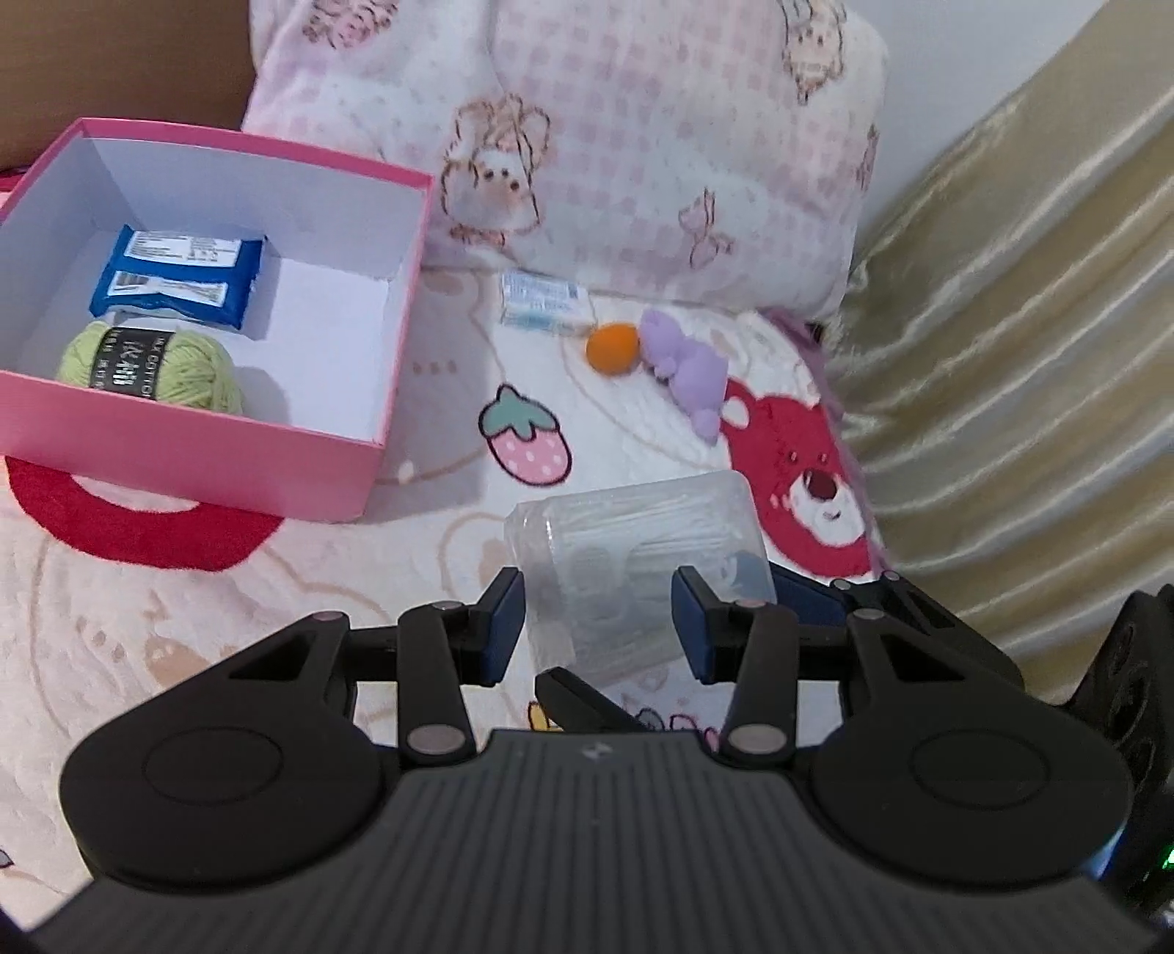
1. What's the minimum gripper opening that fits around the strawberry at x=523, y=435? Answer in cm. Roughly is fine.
8 centimetres
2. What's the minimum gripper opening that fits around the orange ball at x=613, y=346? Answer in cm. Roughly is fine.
4 centimetres
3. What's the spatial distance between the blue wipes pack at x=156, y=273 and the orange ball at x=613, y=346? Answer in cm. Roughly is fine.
36 centimetres
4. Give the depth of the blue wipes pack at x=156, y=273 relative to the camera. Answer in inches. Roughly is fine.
11 inches
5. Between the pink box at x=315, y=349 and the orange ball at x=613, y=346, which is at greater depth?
the orange ball
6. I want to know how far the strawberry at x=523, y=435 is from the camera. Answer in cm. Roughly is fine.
39 centimetres
